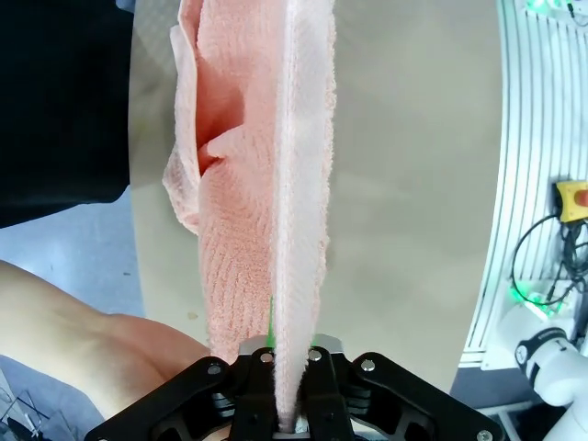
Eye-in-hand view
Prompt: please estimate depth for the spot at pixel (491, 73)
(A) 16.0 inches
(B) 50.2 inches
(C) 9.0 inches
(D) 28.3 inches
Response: (A)

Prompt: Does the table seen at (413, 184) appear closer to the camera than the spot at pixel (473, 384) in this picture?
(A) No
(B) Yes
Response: (B)

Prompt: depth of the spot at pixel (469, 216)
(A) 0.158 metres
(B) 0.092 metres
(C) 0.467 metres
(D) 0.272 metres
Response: (C)

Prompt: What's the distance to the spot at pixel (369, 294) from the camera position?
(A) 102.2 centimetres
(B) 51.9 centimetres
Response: (B)

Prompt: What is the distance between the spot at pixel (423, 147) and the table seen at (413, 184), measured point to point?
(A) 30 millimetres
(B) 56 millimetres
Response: (B)

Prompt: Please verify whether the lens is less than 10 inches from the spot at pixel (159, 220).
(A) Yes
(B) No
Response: (B)

